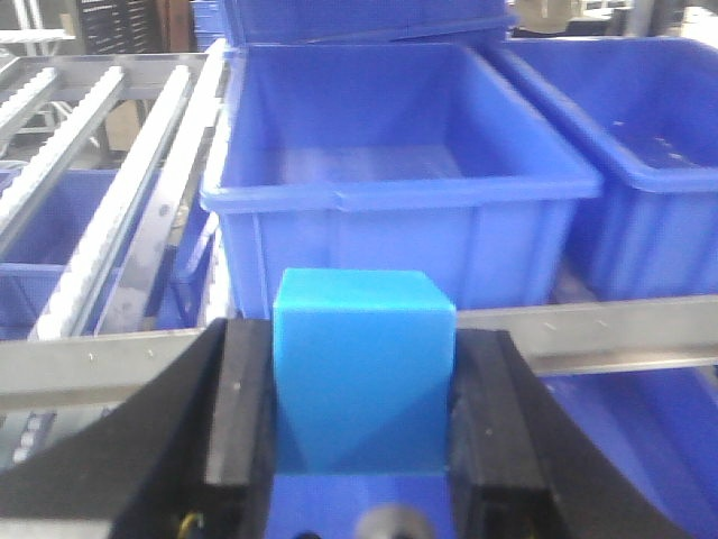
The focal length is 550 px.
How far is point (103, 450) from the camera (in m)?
0.070
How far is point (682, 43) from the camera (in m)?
0.900
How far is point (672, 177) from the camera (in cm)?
51.9
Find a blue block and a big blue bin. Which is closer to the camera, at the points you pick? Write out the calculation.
Blue block: at (365, 337), depth ≈ 9.9 cm
Big blue bin: at (377, 156), depth ≈ 93.4 cm
Comparison: 9.9 < 93.4
Closer to the camera: blue block
